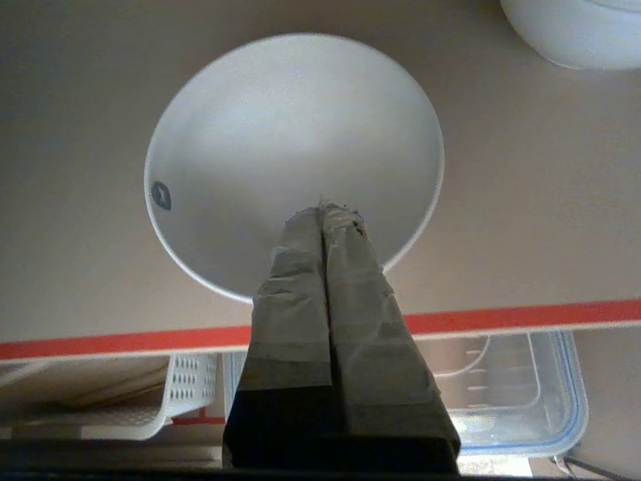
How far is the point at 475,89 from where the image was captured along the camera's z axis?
0.803ft

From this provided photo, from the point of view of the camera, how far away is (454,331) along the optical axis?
0.200 metres

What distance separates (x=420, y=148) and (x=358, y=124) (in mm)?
39

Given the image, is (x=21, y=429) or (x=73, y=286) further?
(x=21, y=429)

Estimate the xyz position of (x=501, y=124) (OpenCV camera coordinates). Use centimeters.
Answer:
(9.5, -6.1, 23.7)

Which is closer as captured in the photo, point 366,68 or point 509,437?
point 366,68

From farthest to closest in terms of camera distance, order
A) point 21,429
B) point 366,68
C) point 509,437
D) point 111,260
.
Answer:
point 21,429 → point 509,437 → point 111,260 → point 366,68

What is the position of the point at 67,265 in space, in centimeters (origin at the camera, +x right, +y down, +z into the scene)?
(-14.2, 1.4, 23.1)

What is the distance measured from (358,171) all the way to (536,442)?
28.4 cm

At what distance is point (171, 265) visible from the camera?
0.228m

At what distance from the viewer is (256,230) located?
204 millimetres

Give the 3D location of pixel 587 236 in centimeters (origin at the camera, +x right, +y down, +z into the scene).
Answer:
(12.5, -0.2, 21.3)

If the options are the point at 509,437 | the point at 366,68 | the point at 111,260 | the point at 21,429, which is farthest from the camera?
the point at 21,429

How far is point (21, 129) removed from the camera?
0.849ft

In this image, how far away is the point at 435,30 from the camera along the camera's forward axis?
0.842ft

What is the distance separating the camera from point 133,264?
230 mm

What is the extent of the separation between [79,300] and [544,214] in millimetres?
243

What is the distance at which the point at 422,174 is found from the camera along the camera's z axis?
0.584 feet

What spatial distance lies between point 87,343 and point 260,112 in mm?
148

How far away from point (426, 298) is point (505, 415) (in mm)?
219

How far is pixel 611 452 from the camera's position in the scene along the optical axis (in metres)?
0.377

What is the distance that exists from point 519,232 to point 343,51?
12.0 centimetres

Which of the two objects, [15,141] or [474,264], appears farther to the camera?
[15,141]
